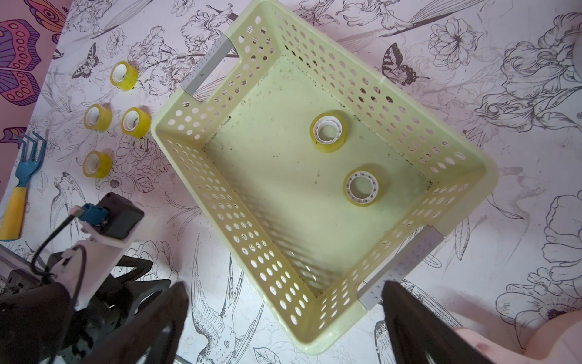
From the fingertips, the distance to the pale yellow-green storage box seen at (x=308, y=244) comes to 17.1 cm.
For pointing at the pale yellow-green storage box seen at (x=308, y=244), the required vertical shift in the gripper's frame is down.
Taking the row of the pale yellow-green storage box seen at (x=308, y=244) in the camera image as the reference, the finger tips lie below it.
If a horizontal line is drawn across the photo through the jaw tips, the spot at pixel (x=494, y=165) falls above it.
